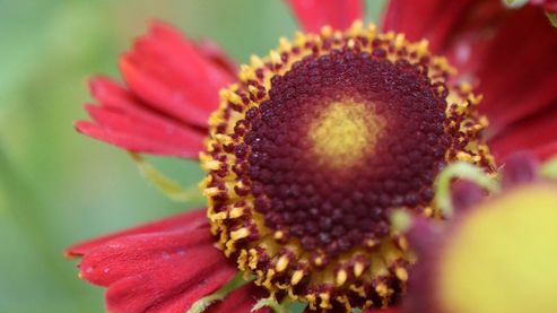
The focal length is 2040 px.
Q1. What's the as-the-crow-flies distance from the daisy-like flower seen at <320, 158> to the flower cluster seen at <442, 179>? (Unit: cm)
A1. 1.4

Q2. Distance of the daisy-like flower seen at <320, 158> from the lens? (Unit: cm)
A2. 14.4

